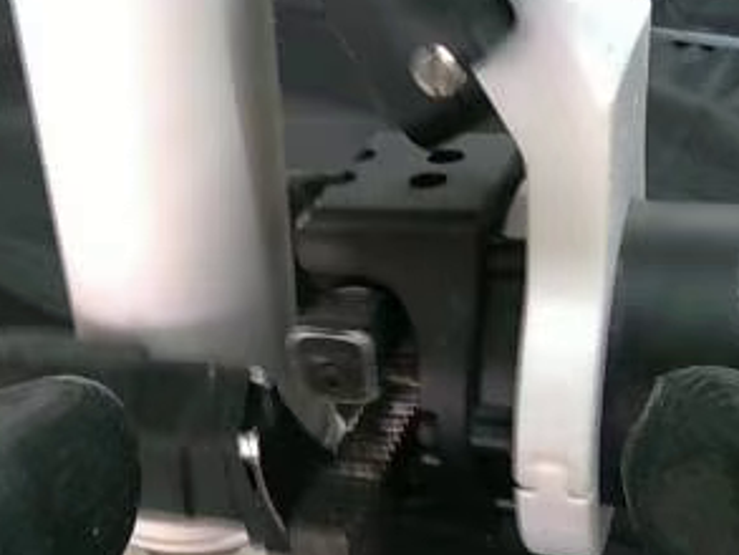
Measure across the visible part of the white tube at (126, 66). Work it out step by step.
True size ≈ 3.3 cm
Endpoints: (28, 75), (274, 53)
Size in pixels = √((274 - 28)² + (75 - 53)²) = 247 px
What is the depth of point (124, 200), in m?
0.139
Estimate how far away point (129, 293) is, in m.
0.145
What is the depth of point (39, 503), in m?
0.077
